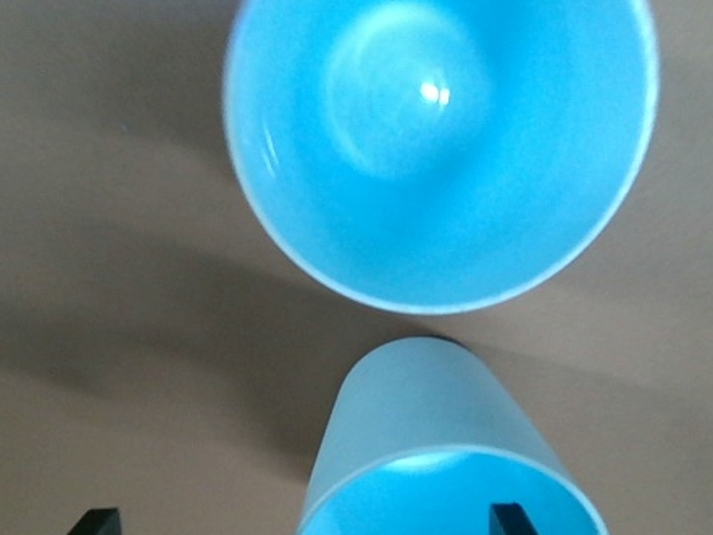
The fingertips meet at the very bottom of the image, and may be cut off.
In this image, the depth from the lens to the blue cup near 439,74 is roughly 18.3 cm.
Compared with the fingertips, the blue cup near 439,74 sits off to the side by 3.8 cm right.
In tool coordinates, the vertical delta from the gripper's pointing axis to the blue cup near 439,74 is 11.9 cm up.
